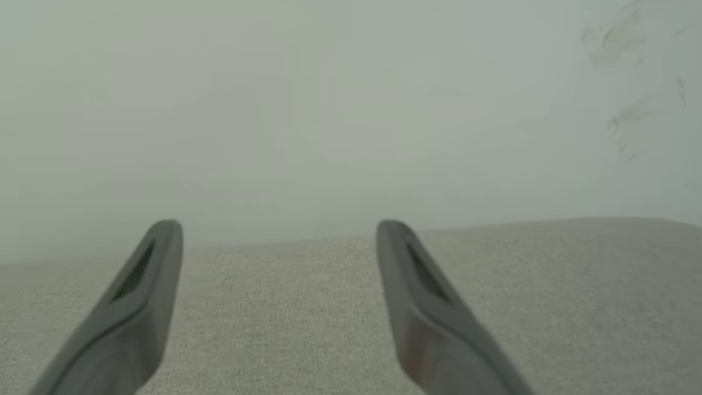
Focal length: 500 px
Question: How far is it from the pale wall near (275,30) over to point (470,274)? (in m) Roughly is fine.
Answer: 0.33

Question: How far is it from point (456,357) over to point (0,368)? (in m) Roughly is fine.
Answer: 0.34

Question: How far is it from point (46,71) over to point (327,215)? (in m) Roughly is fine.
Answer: 0.38

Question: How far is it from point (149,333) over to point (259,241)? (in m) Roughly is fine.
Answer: 0.57

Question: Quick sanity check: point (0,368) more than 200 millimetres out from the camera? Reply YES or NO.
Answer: YES

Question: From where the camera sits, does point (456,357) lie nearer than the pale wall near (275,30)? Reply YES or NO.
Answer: YES

